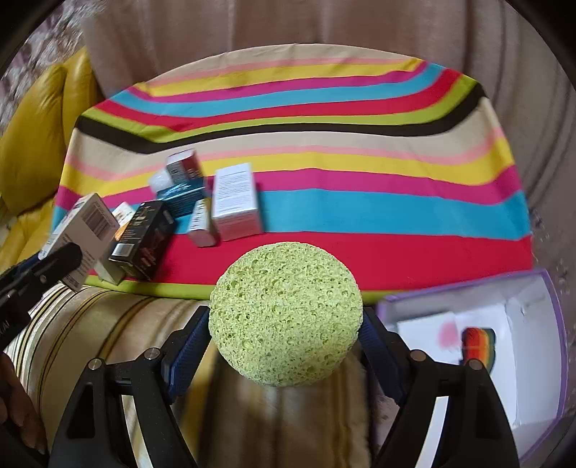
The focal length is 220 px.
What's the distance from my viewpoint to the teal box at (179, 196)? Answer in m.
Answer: about 0.225 m
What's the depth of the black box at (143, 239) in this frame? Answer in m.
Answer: about 0.185 m
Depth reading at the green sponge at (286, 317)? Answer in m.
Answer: about 0.092 m
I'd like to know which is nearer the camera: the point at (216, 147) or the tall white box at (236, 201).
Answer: the tall white box at (236, 201)
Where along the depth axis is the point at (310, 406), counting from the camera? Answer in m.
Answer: about 0.100 m
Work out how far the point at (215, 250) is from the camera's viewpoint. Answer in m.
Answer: about 0.214 m
